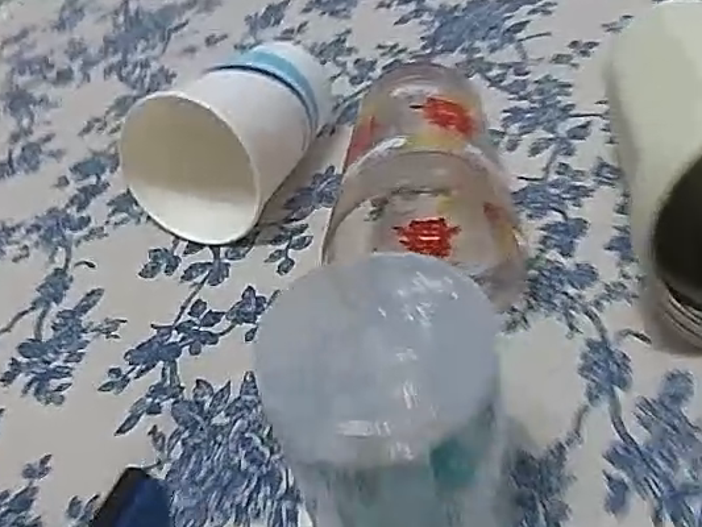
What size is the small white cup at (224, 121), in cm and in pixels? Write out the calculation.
True size ≈ 9.9 cm
Edge pixels: (154, 220), (284, 40)
Size in the image = sqrt((284 - 154)^2 + (220 - 40)^2) = 222 px
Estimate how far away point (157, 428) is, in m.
0.26
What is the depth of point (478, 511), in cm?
18.9
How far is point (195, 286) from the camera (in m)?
0.32
